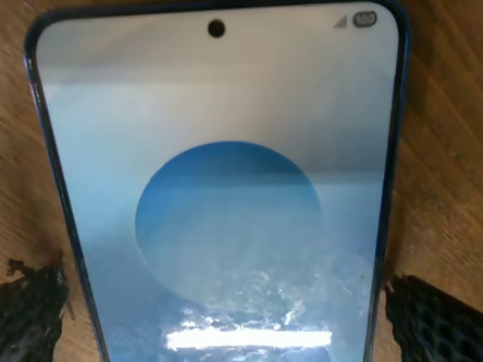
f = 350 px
Question: Gripper-frame vertical error to the phone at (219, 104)?
Answer: 5.0 cm up

Question: How much reach is still needed along the approach axis to get level with the phone?
Answer: ~0.5 cm

Question: How far to the side of the end effector does the phone lie?
Answer: 0.2 cm left

